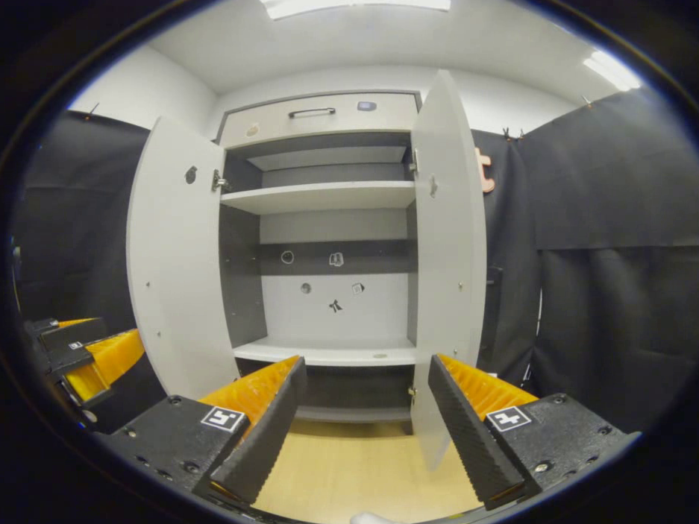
<question>Which is nearest the camera out of the spot at (473, 146) and the spot at (280, 284)?</question>
<answer>The spot at (473, 146).</answer>
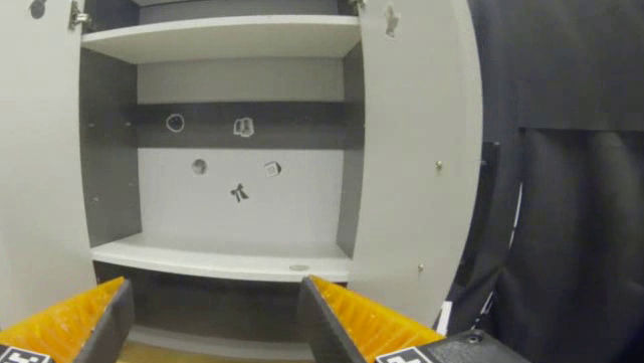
<question>Which is nearest the camera out of the spot at (261, 100) and the spot at (360, 239)?</question>
<answer>The spot at (360, 239).</answer>
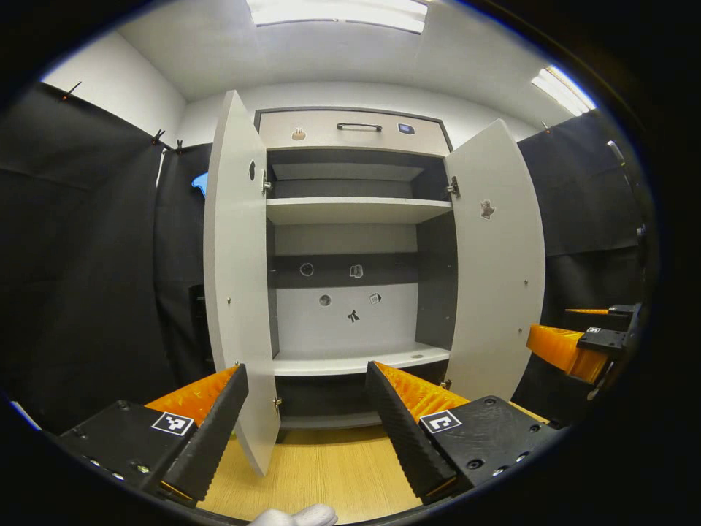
<question>Which is nearest the camera out of the spot at (265, 335) and the spot at (210, 123)?</question>
<answer>The spot at (265, 335).</answer>
